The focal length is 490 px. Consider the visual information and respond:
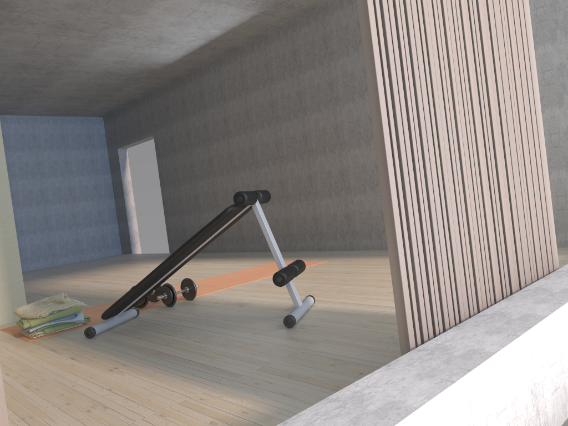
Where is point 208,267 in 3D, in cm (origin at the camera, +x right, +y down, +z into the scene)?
(-88, 63, 577)

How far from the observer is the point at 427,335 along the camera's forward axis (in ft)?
4.31

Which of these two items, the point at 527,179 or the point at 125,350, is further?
the point at 125,350

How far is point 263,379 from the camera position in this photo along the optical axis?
1.89 meters

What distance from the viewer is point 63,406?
73.8 inches

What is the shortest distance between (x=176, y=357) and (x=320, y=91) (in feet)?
13.1

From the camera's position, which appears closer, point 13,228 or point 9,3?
point 13,228

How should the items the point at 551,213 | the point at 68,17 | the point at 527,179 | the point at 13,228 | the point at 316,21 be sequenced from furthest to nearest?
the point at 316,21, the point at 68,17, the point at 13,228, the point at 551,213, the point at 527,179

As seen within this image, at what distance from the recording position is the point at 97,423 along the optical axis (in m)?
1.68

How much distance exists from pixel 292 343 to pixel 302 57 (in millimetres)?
4236

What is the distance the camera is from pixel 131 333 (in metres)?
2.93

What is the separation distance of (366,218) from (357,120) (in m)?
1.06

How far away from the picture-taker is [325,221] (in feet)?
19.0

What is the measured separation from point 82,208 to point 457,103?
9062 millimetres

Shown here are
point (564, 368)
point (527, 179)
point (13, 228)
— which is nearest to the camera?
point (564, 368)

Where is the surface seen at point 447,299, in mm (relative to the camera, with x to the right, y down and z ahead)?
(468, 249, 1411)

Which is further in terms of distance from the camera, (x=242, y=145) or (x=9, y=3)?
(x=242, y=145)

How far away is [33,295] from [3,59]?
288 cm

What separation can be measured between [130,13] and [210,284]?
291cm

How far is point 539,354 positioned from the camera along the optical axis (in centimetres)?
130

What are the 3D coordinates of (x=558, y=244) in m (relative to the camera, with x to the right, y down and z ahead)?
(2.22, 0.25, 3.98)

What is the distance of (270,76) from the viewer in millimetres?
6189

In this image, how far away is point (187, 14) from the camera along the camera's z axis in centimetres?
525
